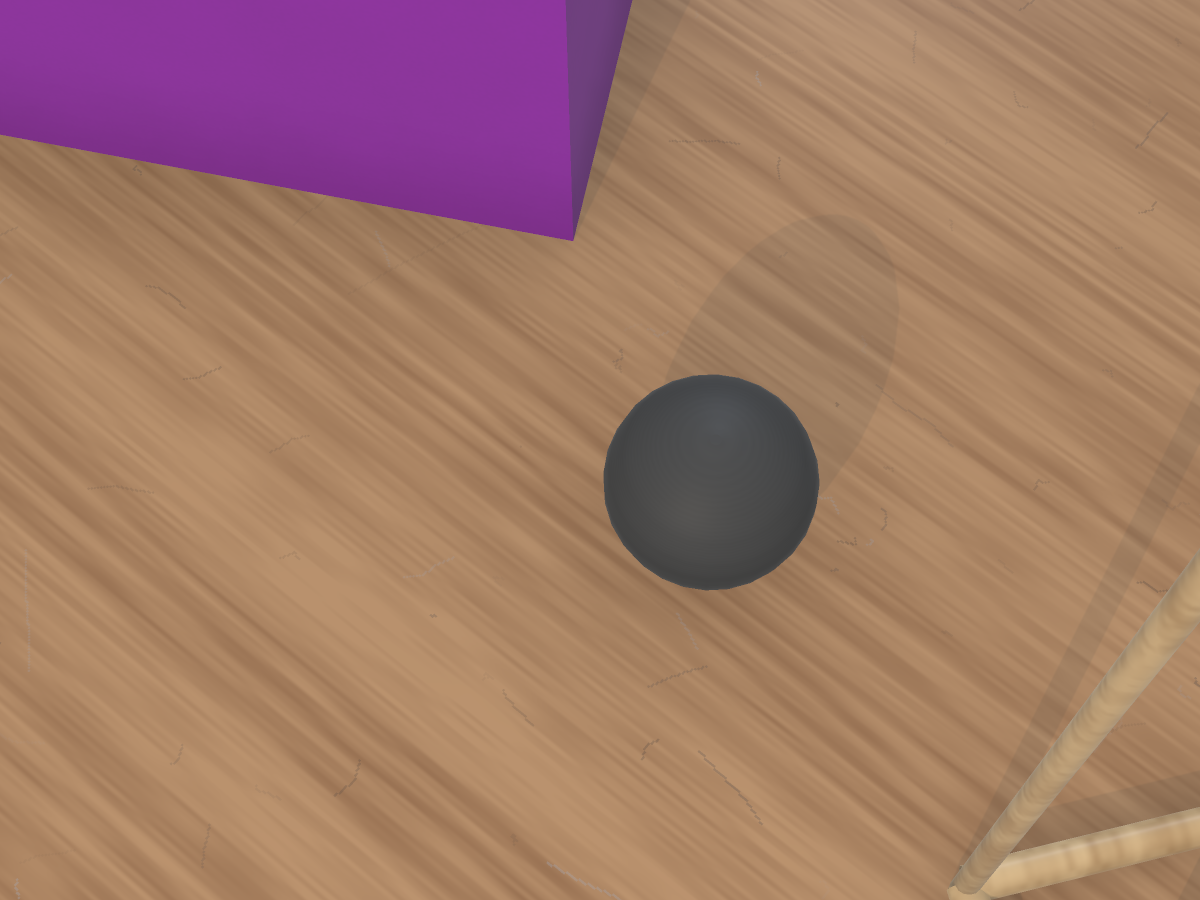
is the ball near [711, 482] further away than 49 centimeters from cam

nope

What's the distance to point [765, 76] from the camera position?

Somewhere near 45.0 centimeters.

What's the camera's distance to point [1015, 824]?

Estimated at 32.6 centimeters.

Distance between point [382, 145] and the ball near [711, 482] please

Around 9.9 centimeters.

